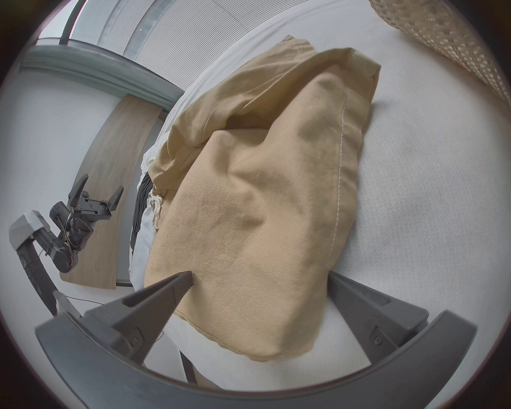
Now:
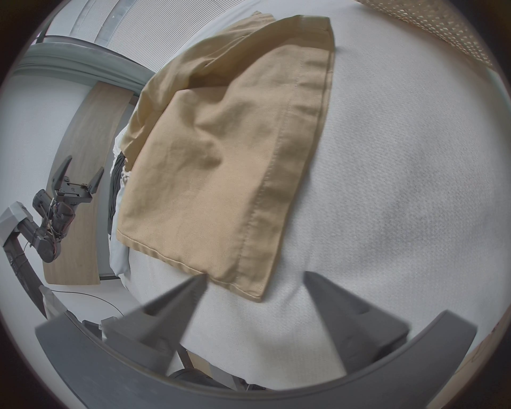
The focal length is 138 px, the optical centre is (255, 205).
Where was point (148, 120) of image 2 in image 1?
[179, 153]
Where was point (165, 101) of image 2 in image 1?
[198, 140]
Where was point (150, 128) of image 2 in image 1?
[181, 164]
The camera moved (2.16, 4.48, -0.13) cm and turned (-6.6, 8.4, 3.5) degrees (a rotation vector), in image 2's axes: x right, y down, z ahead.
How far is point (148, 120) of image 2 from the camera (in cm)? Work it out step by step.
Match in image 1: (179, 153)
Lens distortion: too large to triangulate
Depth by eye ≈ 15.5 cm
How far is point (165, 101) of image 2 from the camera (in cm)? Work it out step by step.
Match in image 1: (198, 140)
Lens distortion: too large to triangulate
Depth by eye ≈ 12.4 cm
